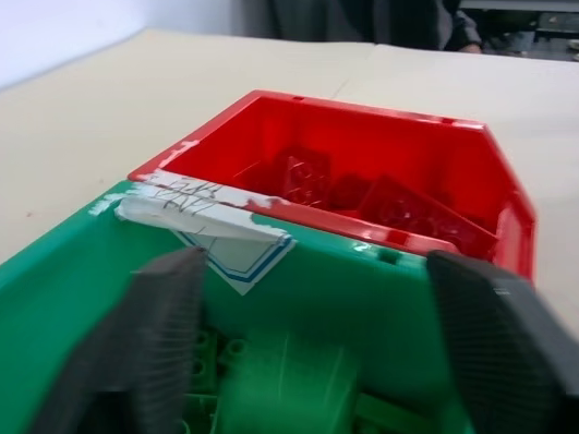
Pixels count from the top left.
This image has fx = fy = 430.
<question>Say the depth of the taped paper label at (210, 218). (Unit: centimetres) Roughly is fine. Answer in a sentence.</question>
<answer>It's 17 cm away.</answer>
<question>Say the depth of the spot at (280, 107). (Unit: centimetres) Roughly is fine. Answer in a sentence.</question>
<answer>It's 27 cm away.</answer>
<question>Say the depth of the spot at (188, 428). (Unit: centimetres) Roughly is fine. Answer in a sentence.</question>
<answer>It's 16 cm away.</answer>
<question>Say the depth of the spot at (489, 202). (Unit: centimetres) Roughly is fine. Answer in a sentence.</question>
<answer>It's 24 cm away.</answer>
